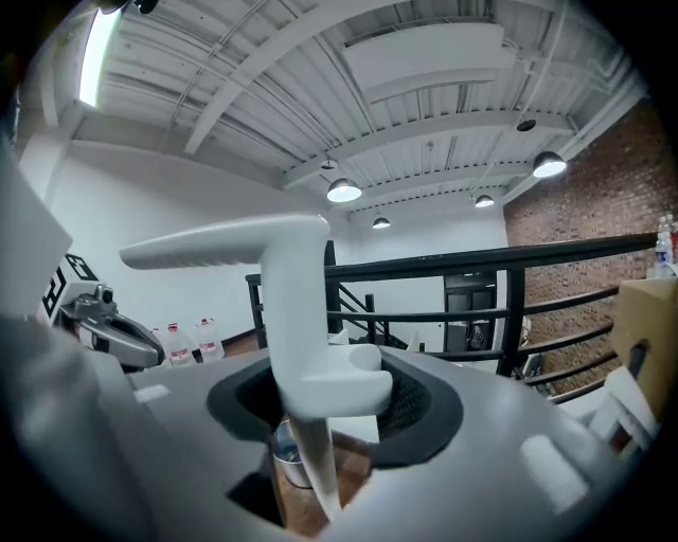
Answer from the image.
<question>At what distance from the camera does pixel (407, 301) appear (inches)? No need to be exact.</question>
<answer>213</answer>
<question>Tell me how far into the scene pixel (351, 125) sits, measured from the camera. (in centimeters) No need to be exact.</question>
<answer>192</answer>
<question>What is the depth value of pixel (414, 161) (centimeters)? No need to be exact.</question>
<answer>290</answer>
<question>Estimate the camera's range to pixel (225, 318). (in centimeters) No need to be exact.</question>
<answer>199</answer>
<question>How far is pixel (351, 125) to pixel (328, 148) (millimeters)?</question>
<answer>624</answer>
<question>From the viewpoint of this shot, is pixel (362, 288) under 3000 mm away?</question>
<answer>no</answer>
